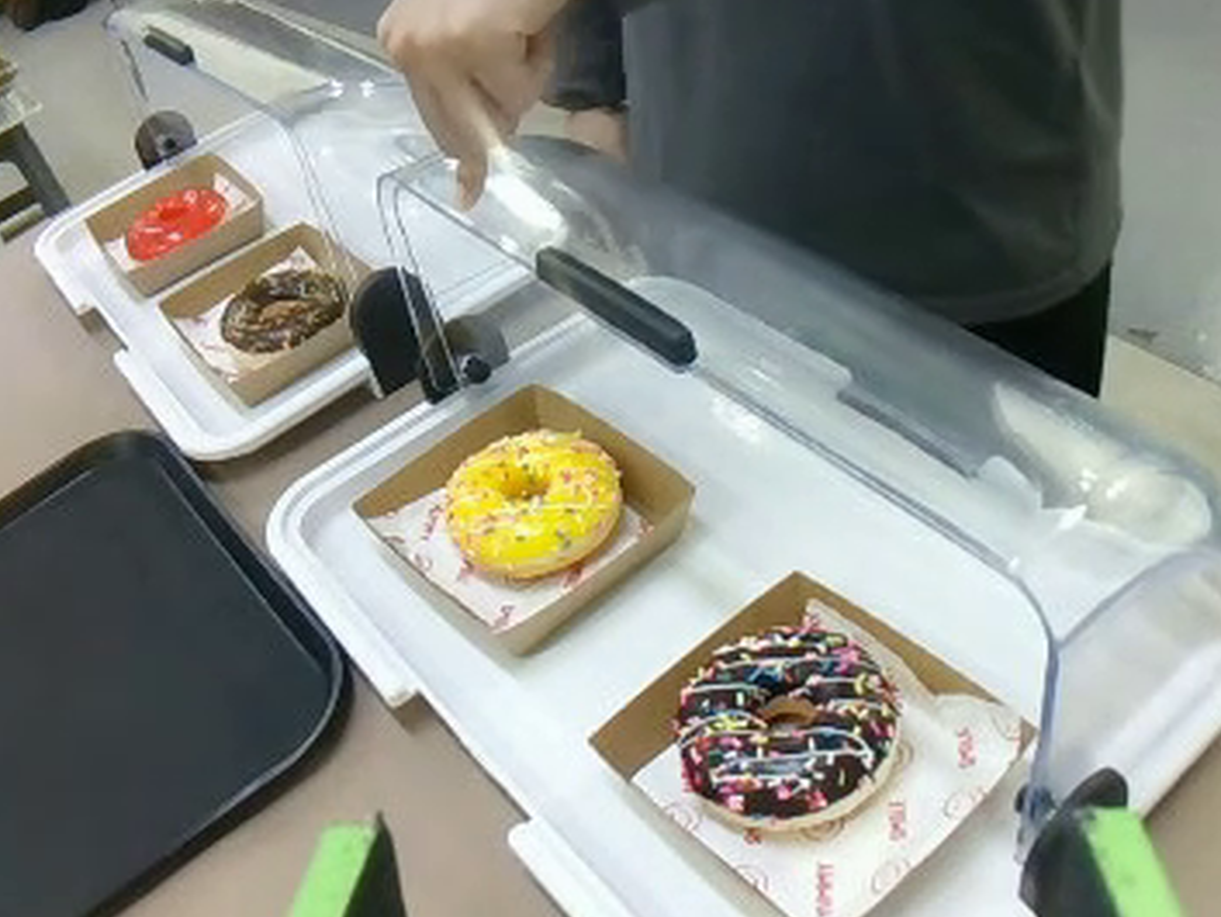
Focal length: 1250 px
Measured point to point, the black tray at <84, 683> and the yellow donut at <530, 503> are 10.9 in apart.
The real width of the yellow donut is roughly 3.5 in.
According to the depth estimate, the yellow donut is 24.4 in from the camera.
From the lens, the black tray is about 25.0 in away.
